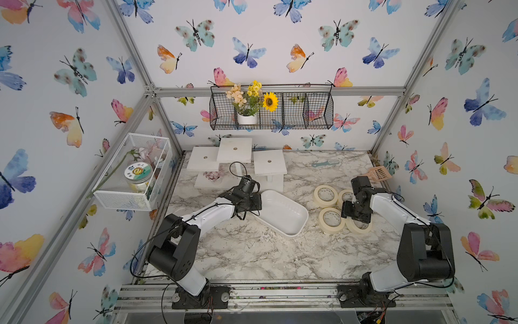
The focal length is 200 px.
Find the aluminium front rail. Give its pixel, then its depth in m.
(132, 297), 0.766 m
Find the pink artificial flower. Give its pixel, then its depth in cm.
(213, 175), 98.8 cm
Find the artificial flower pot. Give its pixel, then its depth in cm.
(248, 100), 88.0 cm
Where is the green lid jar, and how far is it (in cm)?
(137, 175), 65.4 cm
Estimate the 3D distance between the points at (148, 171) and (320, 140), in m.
0.918
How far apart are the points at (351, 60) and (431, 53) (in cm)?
30.3
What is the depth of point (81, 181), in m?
0.606
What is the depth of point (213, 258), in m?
0.850
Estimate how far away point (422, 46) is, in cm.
81.9
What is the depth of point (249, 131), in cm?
117.9
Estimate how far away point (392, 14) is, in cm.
74.5
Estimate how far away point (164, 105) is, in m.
1.026
